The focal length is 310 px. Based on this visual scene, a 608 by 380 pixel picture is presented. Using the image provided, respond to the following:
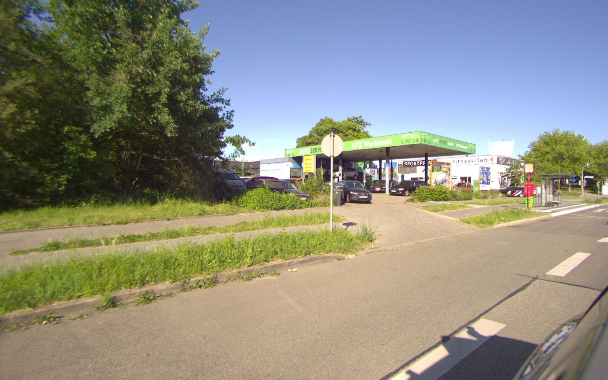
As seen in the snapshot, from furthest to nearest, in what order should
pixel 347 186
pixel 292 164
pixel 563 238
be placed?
pixel 292 164 > pixel 347 186 > pixel 563 238

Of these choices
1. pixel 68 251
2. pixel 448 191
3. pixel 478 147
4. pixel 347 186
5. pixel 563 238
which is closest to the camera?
pixel 68 251

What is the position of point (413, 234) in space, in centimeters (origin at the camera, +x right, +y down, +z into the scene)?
(365, 150, 1014)

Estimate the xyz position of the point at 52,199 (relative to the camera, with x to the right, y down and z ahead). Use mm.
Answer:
(-8781, 466, 11143)

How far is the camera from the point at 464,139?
3354cm

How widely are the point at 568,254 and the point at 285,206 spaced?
1157 centimetres

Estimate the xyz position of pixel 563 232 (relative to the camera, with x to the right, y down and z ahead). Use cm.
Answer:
(931, 157, 1111)

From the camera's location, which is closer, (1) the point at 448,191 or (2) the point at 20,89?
(2) the point at 20,89

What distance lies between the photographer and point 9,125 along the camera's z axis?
8836 mm

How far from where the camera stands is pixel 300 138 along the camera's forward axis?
59.7 metres

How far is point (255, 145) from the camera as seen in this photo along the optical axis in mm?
14179

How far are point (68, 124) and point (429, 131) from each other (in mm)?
26853

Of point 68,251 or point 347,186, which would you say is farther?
point 347,186

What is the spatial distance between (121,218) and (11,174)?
3.62m

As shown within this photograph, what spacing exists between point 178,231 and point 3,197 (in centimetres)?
618

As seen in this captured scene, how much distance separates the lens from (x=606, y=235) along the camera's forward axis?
10.4m

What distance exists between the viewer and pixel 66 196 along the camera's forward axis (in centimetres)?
1166

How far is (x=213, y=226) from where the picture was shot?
9.85 meters

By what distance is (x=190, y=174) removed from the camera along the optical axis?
710 inches

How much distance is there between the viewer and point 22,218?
923cm

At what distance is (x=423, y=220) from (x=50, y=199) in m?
14.9

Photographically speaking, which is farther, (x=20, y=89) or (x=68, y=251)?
(x=20, y=89)

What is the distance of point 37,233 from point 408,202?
2215 cm
